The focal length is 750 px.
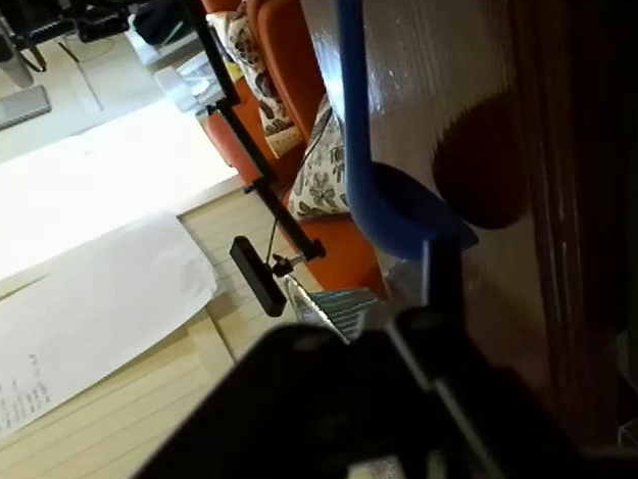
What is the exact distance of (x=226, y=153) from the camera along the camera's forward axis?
2.675m

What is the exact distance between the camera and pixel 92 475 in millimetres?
1964

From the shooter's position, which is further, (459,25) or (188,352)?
(188,352)

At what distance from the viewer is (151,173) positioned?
2845mm

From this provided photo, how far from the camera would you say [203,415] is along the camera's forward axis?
10.4 cm

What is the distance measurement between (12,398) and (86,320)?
0.284 metres

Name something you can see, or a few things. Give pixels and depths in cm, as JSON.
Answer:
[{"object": "blue ladle", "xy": [355, 57], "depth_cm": 33.9}]

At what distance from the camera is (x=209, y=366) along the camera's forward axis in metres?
2.106

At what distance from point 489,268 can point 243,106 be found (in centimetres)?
209.0

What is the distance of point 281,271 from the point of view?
1344 mm

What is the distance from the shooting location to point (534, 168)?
1.079ft

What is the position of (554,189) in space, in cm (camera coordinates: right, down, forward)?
(10.8, -2.3, 33.2)

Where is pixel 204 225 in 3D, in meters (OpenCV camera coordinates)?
(-0.370, -0.050, 2.558)

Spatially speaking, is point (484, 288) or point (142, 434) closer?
point (484, 288)

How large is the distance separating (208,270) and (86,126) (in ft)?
3.916

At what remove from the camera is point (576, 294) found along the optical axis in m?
0.369

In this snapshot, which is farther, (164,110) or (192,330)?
(164,110)

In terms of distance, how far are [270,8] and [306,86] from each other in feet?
0.793
